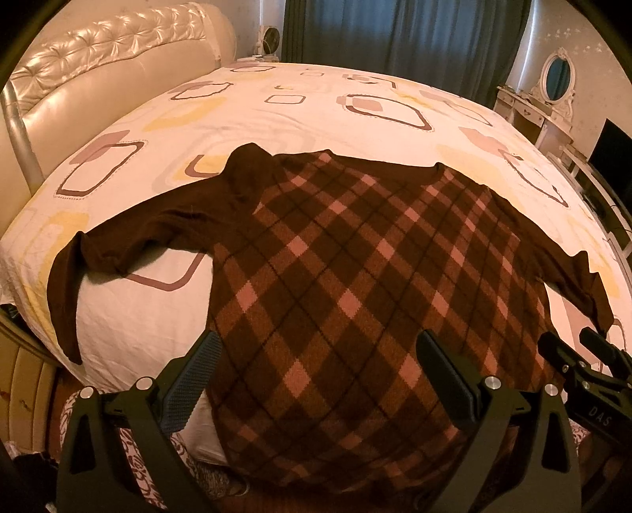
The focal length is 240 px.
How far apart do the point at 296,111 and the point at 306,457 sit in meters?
0.613

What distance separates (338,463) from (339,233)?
210mm

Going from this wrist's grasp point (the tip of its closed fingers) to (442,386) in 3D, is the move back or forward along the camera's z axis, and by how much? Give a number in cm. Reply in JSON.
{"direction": "back", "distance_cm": 5.0}

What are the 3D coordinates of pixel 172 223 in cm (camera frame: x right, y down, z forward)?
(-15.7, -4.5, 22.5)

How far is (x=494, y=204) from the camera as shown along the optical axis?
1.020ft

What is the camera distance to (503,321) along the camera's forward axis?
188 mm

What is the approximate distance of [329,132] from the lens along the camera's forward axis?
414 millimetres

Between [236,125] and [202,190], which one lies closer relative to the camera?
[202,190]

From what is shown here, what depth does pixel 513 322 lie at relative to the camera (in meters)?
0.187

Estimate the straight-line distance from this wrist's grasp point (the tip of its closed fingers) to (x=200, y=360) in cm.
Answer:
6.6

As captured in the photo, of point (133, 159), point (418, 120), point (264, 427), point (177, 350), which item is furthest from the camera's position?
point (418, 120)

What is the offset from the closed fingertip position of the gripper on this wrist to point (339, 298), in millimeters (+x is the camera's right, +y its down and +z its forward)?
(18, -7, 66)

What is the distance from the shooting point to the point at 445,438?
0.423 ft

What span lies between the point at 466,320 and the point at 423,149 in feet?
1.207

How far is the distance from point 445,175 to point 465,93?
2.894 metres

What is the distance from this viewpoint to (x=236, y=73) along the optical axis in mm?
912

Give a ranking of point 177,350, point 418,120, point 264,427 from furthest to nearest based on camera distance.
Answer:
1. point 418,120
2. point 177,350
3. point 264,427

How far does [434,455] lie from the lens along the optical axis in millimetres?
125

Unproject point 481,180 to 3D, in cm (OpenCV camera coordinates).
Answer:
(31.7, -16.3, 37.0)

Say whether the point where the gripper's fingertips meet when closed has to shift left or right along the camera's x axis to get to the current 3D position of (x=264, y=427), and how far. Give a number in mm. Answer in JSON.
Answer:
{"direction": "left", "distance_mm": 37}

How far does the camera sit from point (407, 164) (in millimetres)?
361

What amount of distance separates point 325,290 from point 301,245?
5.3cm

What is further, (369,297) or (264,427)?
(369,297)

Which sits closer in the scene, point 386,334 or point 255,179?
point 386,334

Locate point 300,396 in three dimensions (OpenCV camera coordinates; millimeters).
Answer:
(-12, 92, 151)

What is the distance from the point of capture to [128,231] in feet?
0.730

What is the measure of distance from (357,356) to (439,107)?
0.963 m
